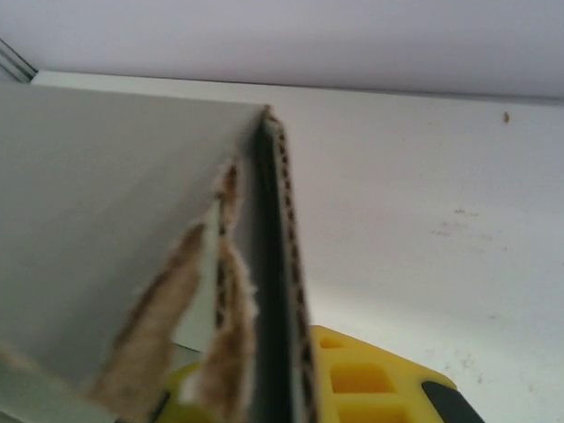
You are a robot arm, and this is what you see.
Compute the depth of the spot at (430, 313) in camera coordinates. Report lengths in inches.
12.3

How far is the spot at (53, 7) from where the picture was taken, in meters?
0.501

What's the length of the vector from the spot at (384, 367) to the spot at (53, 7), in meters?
0.638

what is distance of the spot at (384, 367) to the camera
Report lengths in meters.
0.069

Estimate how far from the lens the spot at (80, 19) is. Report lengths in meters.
0.506

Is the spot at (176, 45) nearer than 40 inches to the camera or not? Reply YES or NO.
YES

